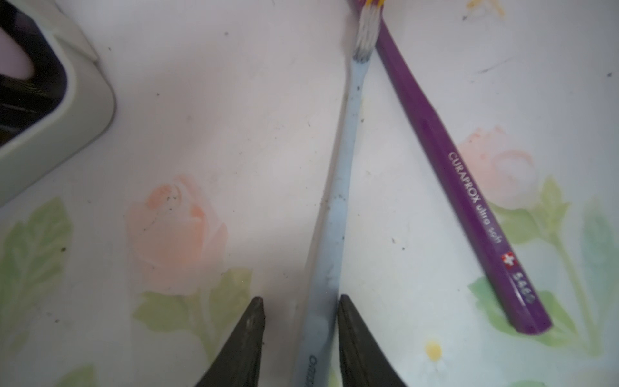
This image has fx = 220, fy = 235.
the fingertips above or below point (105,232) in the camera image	below
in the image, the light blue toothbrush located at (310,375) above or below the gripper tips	below
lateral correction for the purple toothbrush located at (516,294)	right
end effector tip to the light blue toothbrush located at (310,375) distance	2.7 centimetres
